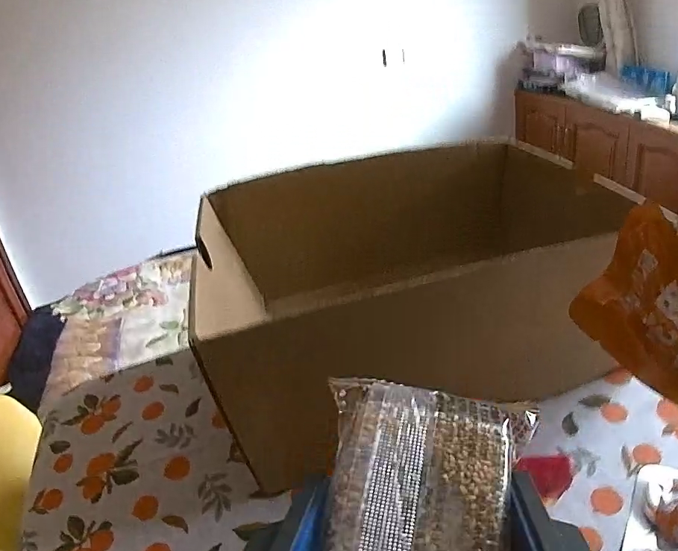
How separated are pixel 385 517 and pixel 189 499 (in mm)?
222

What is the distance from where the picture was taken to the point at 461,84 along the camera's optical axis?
203.2 centimetres

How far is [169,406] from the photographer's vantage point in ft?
1.134

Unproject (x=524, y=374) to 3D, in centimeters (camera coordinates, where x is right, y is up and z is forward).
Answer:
(11.6, -6.0, 26.5)

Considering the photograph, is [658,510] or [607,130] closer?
[658,510]

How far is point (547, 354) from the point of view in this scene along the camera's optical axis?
26.2 cm

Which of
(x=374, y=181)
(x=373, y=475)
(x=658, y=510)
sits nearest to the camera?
(x=373, y=475)

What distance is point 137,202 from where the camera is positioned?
6.237ft

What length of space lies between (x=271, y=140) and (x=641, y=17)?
1775 millimetres

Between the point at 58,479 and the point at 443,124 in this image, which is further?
the point at 443,124

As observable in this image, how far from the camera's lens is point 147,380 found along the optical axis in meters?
0.381

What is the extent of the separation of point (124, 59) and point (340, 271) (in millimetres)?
1736

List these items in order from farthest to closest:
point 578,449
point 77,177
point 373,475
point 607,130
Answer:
point 77,177 → point 607,130 → point 578,449 → point 373,475

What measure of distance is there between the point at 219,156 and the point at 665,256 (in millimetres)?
1963

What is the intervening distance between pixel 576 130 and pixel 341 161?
68.75 inches

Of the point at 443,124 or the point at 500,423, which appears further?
the point at 443,124

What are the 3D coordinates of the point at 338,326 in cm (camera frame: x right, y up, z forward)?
(0.0, -2.3, 20.9)

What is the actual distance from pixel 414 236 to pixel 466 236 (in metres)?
0.059

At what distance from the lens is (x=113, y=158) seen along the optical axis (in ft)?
5.846

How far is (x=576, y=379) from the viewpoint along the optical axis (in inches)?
11.28

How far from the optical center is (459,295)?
21.8 centimetres

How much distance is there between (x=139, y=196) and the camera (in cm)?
189.3

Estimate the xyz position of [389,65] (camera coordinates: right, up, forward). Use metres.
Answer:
(0.188, 0.965, 1.925)
